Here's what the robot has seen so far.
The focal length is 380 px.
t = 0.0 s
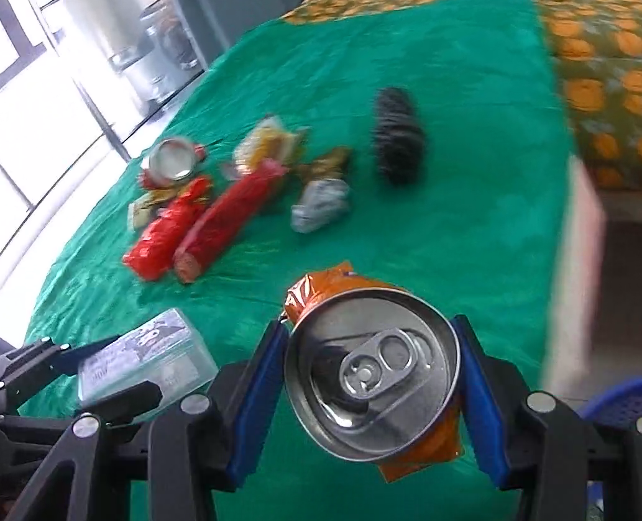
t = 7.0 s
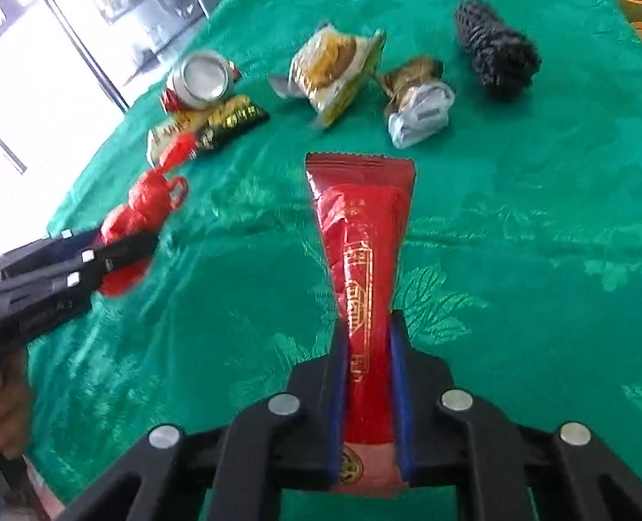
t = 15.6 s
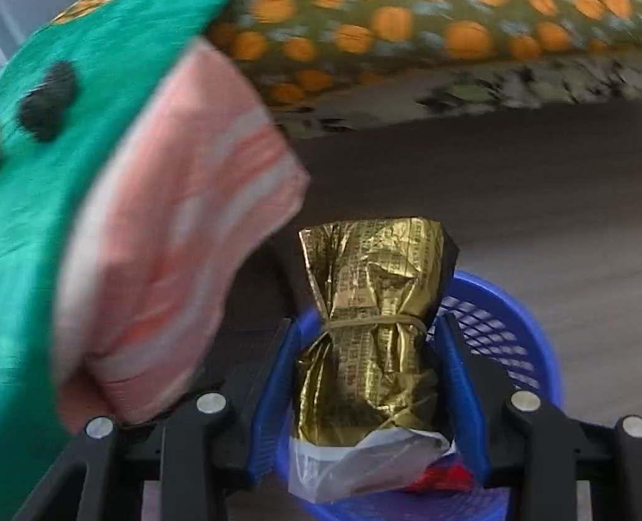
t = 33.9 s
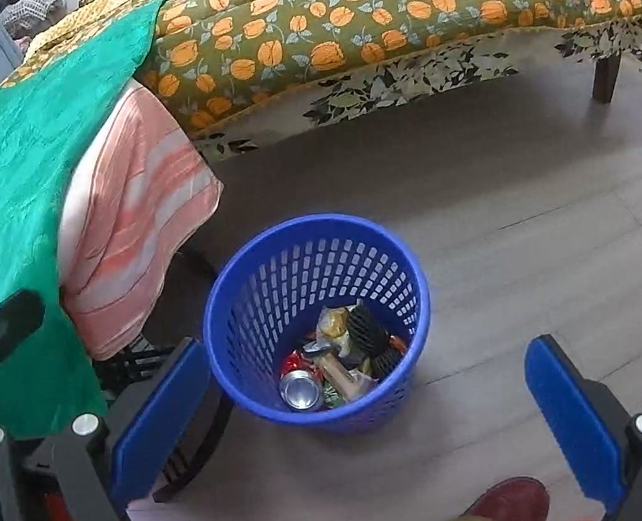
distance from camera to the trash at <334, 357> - 56.5cm.
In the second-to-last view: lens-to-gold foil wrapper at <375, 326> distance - 10.6cm.
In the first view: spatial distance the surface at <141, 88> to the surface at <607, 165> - 328.7cm.
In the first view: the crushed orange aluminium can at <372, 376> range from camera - 10.4cm.
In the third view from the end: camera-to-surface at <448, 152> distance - 21.3cm.
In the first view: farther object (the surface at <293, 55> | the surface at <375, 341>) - The surface at <293, 55>.
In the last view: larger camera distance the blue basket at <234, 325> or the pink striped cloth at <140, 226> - The blue basket.
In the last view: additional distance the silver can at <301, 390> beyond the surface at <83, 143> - 21.6cm.
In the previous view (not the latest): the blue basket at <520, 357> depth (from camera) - 32.1cm.
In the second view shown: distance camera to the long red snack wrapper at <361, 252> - 11.7cm.
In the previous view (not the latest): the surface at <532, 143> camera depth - 67.7cm.
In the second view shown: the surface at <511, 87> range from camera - 20.6cm.
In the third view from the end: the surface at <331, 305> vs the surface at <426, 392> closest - The surface at <426, 392>.
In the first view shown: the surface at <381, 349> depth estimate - 10.6cm.
